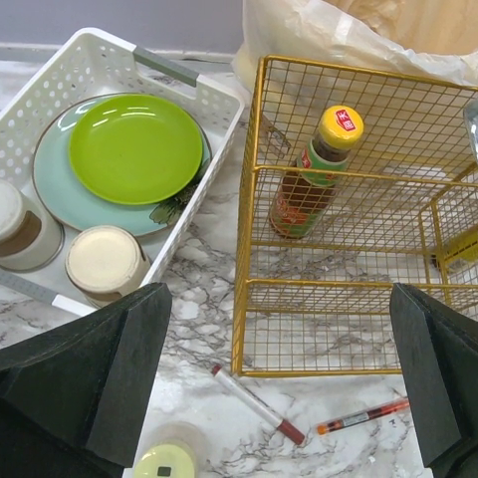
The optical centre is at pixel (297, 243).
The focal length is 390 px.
What are the coordinates, in inches, of the yellow-green lid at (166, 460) in a camera-centered frame with axes x right, y down, z forward? (-3.9, 6.6, 11.7)
If the gripper had to move its fingertip point to the sauce bottle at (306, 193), what x, y, z displacement in inches along the camera axes (x right, y down, z forward) would that be? (0.6, -2.5, 7.9)
